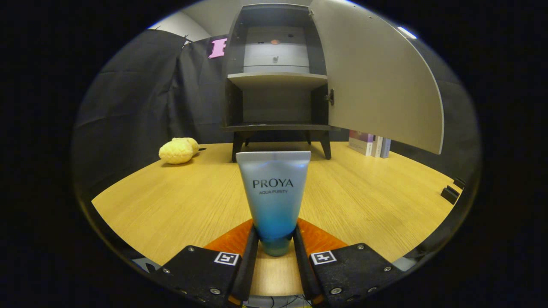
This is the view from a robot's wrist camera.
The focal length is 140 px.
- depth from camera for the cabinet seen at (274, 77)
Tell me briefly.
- Looking through the camera, the cabinet seen at (274, 77) is about 37 centimetres away.
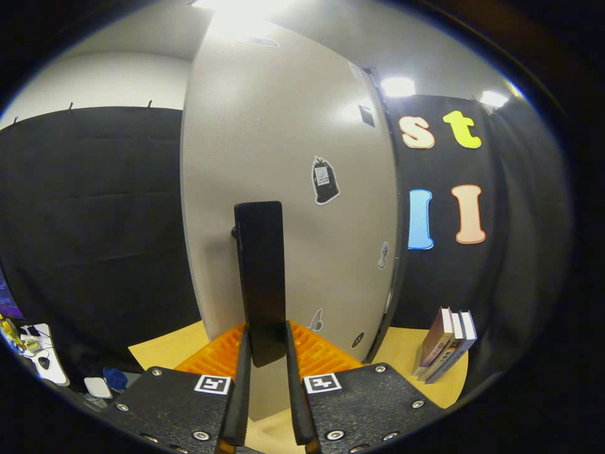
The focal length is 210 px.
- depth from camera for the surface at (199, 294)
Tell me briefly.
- Looking through the camera, the surface at (199, 294) is about 11 centimetres away.
